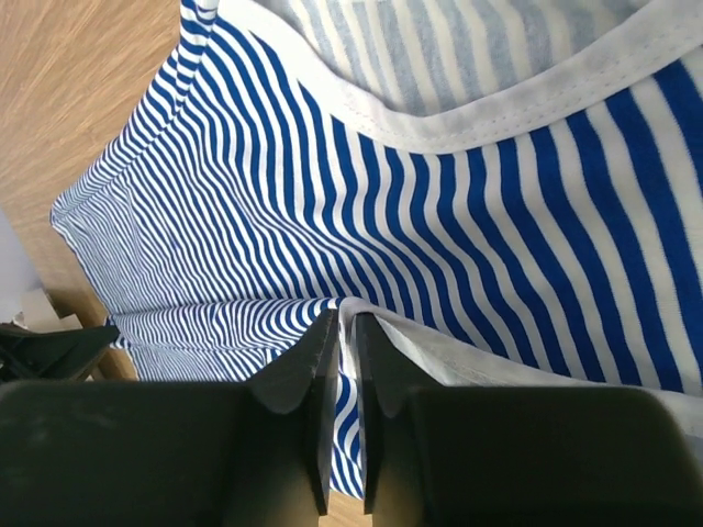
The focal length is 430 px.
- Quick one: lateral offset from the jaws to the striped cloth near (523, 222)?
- 51 mm right
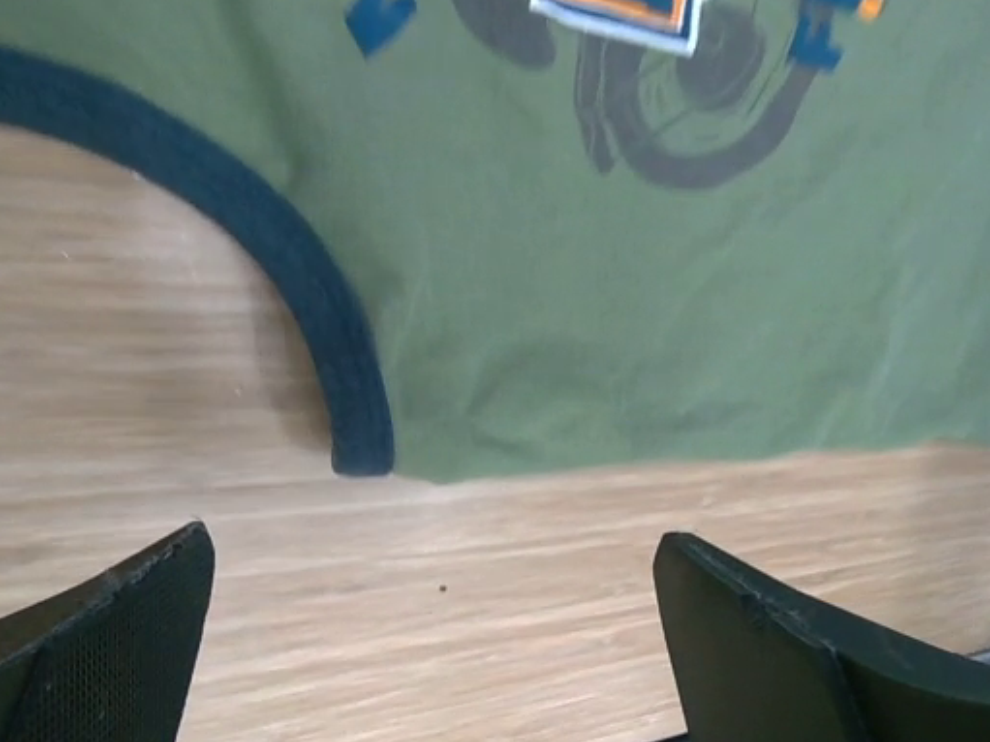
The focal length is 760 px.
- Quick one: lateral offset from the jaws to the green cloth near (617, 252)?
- 58 mm right
